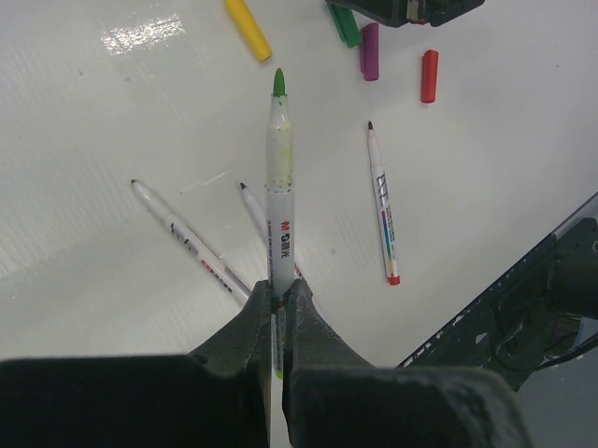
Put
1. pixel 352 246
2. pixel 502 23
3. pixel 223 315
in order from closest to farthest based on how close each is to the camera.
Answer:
pixel 223 315 < pixel 352 246 < pixel 502 23

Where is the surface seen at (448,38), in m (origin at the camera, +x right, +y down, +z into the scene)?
(0.129, -0.169, 0.322)

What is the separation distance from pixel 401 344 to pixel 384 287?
5.9 cm

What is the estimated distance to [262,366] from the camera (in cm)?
7.2

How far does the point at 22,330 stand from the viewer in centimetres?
19.4

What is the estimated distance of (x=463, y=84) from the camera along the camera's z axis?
0.336 metres

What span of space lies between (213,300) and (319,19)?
0.701 ft

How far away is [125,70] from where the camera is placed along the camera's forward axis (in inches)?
8.20

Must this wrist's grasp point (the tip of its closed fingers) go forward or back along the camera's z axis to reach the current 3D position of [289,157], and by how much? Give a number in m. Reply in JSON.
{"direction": "back", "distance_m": 0.037}

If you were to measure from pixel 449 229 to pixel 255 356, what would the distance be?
0.991 feet

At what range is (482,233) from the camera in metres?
0.363

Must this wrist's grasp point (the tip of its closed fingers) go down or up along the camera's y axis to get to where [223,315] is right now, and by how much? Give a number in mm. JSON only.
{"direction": "down", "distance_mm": 35}

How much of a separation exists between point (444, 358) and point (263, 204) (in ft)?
0.771

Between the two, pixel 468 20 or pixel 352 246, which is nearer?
pixel 352 246

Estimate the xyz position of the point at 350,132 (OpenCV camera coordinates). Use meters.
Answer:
(0.037, -0.074, 0.282)

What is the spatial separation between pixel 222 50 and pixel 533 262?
0.385m

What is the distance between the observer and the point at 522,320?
0.387 meters

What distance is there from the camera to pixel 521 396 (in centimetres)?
41.5

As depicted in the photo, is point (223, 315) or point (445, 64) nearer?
point (223, 315)

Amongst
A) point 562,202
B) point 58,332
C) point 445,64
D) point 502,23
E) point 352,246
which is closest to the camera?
point 58,332

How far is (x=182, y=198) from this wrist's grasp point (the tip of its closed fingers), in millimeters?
113

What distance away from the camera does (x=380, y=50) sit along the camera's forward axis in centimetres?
29.0

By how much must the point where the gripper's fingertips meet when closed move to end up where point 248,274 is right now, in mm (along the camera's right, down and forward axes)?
(-30, 8, 103)

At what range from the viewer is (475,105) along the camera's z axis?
34.5 cm

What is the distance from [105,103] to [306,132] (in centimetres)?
12.9

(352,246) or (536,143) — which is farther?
(536,143)

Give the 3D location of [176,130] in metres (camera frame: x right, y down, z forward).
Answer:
(-0.079, -0.060, 0.223)
